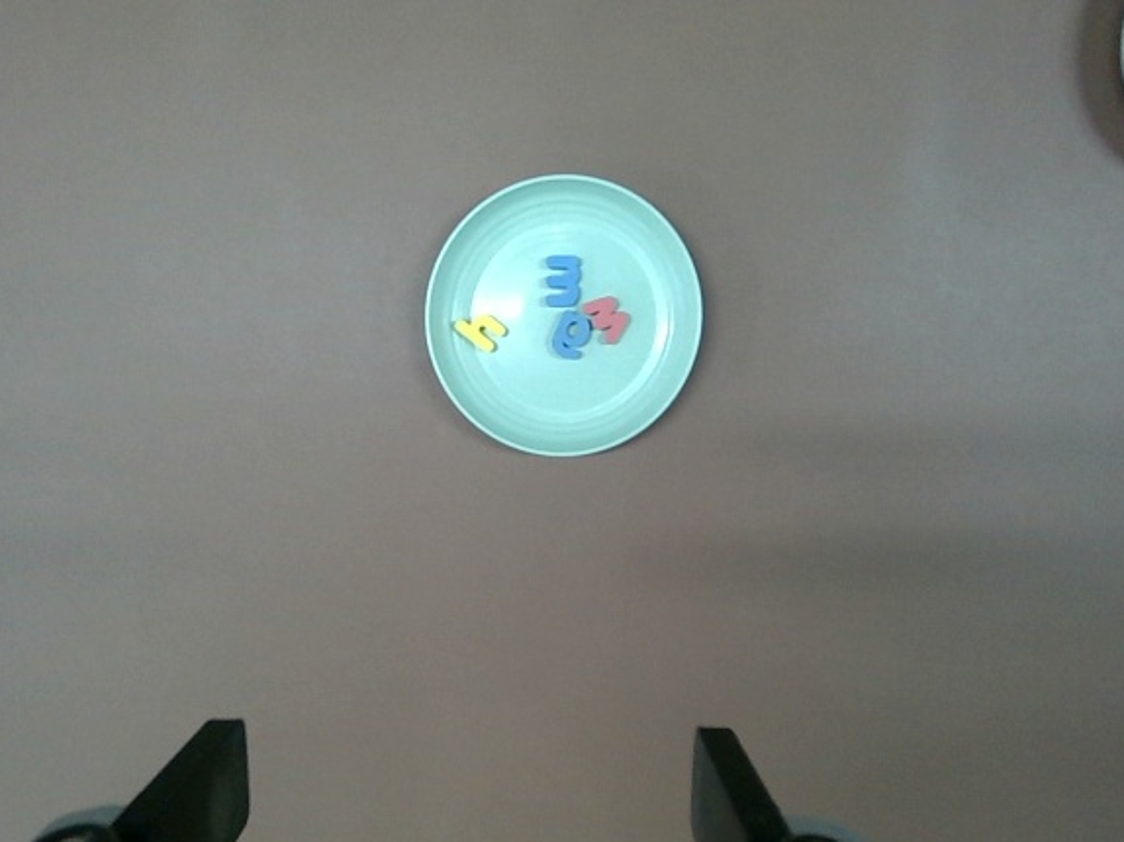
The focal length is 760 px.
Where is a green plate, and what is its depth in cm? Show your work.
Pixel: (562, 412)
Edges: (563, 175), (563, 457)
Size in the image = 457 - 175 = 282 px
True size: about 20.0 cm
Distance from the camera = focal length * true size / size in the image = 760 * 20.0 / 282 = 53.9 cm
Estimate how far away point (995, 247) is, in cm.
53.7
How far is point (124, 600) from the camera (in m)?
0.641
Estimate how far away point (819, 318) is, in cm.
55.5
